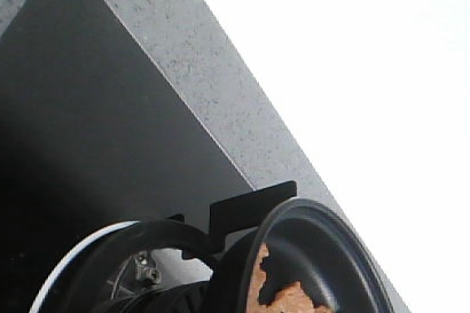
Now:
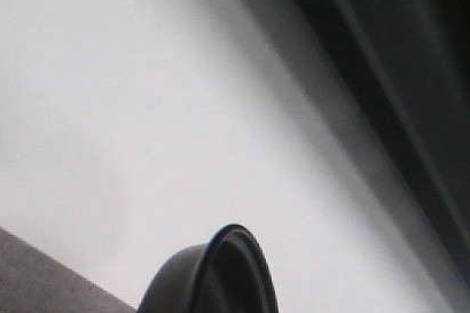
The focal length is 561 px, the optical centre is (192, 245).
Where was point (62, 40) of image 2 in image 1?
out of view
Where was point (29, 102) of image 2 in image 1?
out of view
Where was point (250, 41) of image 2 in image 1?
out of view
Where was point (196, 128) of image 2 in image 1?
out of view
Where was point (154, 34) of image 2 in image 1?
out of view
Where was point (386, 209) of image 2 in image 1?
out of view
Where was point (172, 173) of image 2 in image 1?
out of view
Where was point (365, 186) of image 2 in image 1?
out of view
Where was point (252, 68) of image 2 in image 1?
out of view
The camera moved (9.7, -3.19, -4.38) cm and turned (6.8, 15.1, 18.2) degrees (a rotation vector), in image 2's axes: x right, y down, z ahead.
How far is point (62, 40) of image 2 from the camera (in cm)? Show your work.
Same point in image 1: out of view, so can't triangulate
Depth by eye ≈ 39.5 cm
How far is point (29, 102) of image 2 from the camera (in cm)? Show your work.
Same point in image 1: out of view, so can't triangulate
Depth by eye ≈ 42.4 cm
